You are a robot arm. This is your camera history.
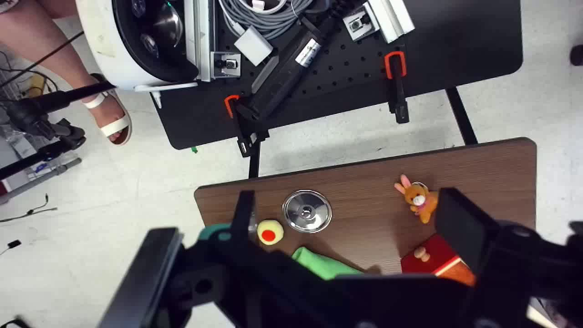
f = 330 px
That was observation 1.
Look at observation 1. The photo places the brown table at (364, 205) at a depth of 64 centimetres.
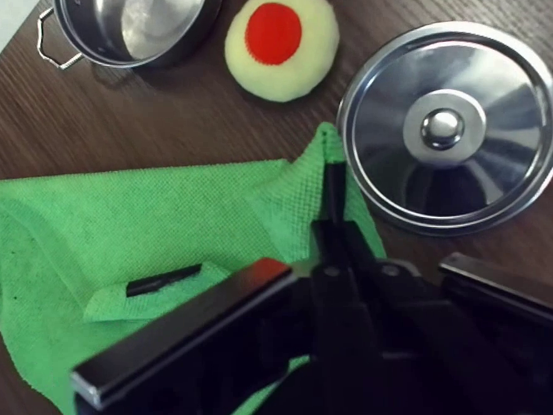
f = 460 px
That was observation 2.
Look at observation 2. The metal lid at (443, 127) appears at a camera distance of 21 centimetres.
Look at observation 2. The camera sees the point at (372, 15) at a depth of 23 centimetres.
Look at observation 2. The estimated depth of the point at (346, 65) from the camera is 23 centimetres.
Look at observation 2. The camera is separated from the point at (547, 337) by 11 centimetres.
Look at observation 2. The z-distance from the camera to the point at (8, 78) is 31 centimetres.
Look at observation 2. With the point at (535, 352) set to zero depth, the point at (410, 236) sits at 11 centimetres.
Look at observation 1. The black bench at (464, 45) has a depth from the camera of 51 centimetres.
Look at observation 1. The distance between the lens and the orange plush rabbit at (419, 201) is 59 centimetres.
